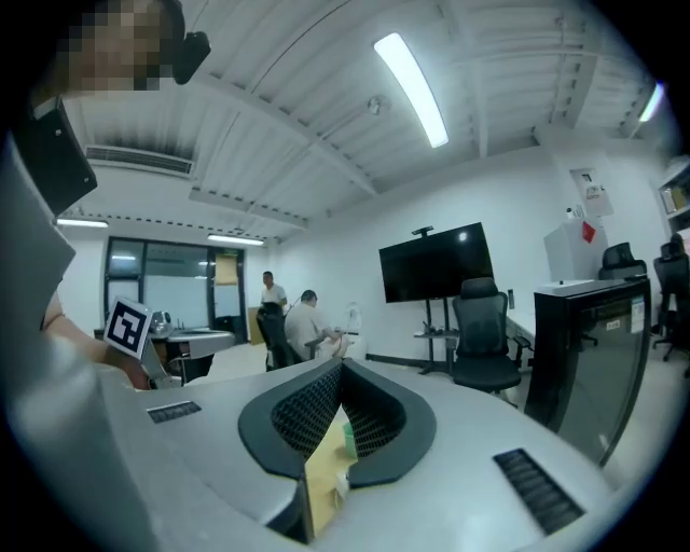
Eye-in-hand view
Operator: What distance is there between the point at (427,150) and the point at (442,187)? Answer in metres. Answer in JSON.
Robot: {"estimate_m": 0.84}
Operator: Please determine how far apart the point at (293,163) and the point at (366,298) are. Answer in metres. Answer in JSON.
Robot: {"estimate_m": 3.38}
Operator: Checking: how far is the point at (279,204) from my camera right now? Answer in metres. Answer in JSON.
Robot: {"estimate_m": 4.34}
Operator: the depth at the point at (442,187)? Answer in metres. Answer in JSON.
Robot: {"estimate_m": 2.88}
Operator: depth of the point at (435,258)
Answer in metres. Answer in JSON.
Robot: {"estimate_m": 2.37}
Operator: Which of the point at (427,150) and the point at (188,235) is at the greater distance from the camera? Answer in JSON.
Robot: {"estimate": "point at (188,235)"}
Operator: Tell me the distance from the camera to the point at (366,298). Answer in metres. Answer in JSON.
Robot: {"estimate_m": 3.90}
